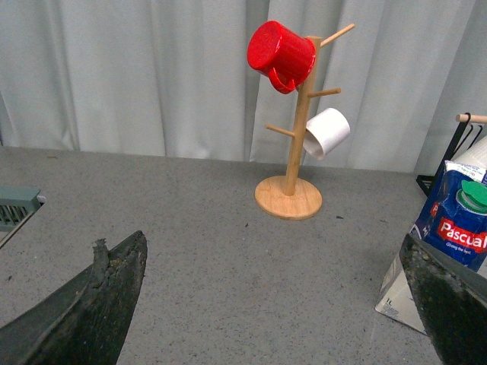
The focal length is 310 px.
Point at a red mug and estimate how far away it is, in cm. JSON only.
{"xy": [281, 55], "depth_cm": 39.0}
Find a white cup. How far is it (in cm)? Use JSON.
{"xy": [327, 129], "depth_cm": 51.0}
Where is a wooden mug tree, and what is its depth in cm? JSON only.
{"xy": [286, 197], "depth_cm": 58.3}
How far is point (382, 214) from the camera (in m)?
0.579
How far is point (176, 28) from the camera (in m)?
0.575
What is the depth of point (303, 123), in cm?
49.9
